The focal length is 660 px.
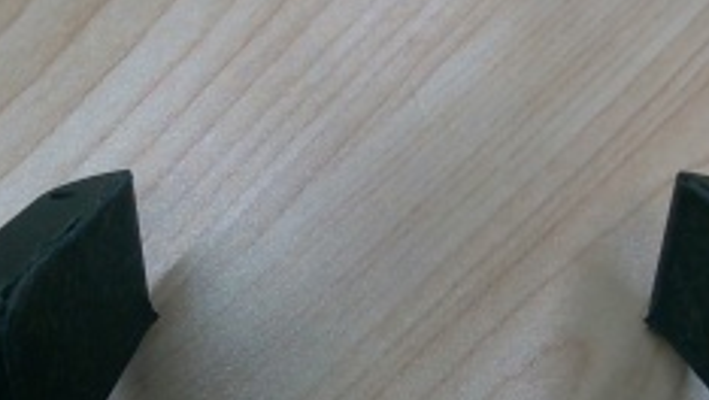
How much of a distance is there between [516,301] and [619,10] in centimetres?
6.7

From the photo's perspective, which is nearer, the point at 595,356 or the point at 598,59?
the point at 595,356

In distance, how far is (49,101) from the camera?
0.121m

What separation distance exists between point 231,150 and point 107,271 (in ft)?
0.132

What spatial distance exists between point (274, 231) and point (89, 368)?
0.041 meters

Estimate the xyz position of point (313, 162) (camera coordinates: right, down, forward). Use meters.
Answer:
(-0.007, -0.007, 0.116)

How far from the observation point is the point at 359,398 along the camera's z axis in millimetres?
98

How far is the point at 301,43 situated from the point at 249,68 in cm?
1.1

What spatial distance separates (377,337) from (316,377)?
1.1 centimetres

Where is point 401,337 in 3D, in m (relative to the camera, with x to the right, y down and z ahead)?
(0.007, 0.022, 0.102)

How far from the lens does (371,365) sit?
0.329 ft

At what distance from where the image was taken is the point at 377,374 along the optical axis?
100mm

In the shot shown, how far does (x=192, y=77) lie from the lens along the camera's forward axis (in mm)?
124

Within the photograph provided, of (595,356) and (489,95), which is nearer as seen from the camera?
(595,356)

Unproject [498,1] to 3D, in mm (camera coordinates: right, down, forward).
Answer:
(29, -40, 134)

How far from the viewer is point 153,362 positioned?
0.100 meters

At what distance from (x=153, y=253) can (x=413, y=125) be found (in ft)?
0.167

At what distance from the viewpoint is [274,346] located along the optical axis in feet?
0.333

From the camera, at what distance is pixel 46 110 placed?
4.71 inches

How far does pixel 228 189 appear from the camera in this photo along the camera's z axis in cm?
11.4
